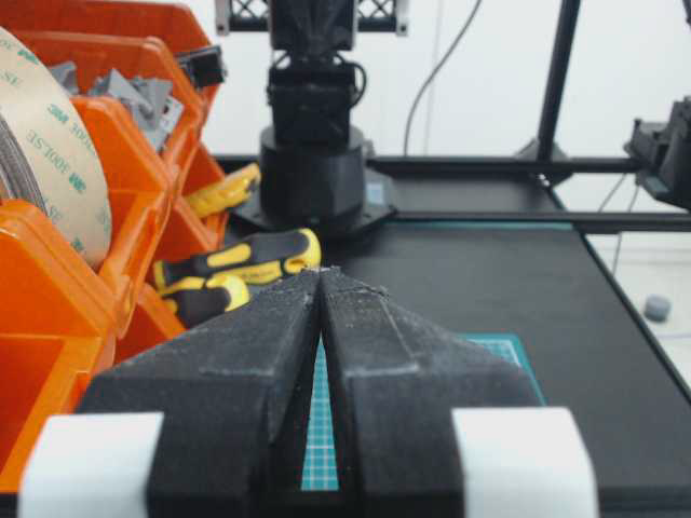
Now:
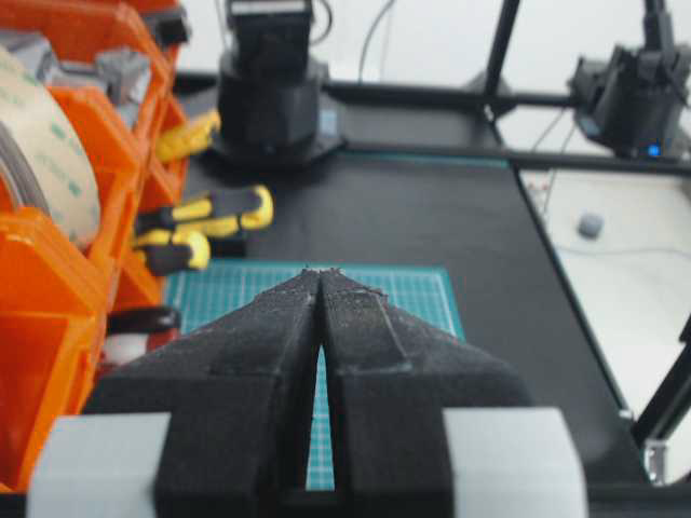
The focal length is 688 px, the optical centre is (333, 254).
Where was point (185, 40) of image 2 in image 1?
[221, 80]
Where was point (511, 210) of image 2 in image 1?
[581, 272]
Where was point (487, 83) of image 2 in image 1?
[540, 148]
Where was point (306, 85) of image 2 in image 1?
[349, 155]
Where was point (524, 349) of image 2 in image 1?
[617, 418]
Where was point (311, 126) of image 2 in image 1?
[357, 196]
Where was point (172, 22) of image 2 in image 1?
[206, 56]
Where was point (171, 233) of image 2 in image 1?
[205, 279]
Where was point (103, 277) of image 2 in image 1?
[113, 294]
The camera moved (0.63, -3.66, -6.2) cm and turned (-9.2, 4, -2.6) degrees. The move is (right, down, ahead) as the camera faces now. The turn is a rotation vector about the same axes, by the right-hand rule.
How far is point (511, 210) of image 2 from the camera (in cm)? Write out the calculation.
Same point in image 1: (581, 272)
Lens distortion: small
Corrected for the turn = (581, 272) rotated by (9.2, -4, 2.6) degrees = (531, 172)
Parallax in y = 172 - 210 = -38 px
Pixels from centre = 172 - 254 = -82 px
Depth = (focal length · move down - pixels from centre · move ahead) / parallax = (688 · (-3.66) - (-82) · (-6.2)) / (-38) = (-2518.08 - 508.4) / (-38) = -3026.48 / (-38) = 79.6 cm
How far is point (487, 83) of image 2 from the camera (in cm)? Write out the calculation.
Same point in image 1: (540, 148)
Lens distortion: small
Corrected for the turn = (540, 148) rotated by (9.2, -4, 2.6) degrees = (502, 43)
Parallax in y = 43 - 83 = -40 px
Pixels from centre = 43 - 254 = -211 px
Depth = (focal length · move down - pixels from centre · move ahead) / parallax = (688 · (-3.66) - (-211) · (-6.2)) / (-40) = (-2518.08 - 1308.2) / (-40) = -3826.28 / (-40) = 95.7 cm
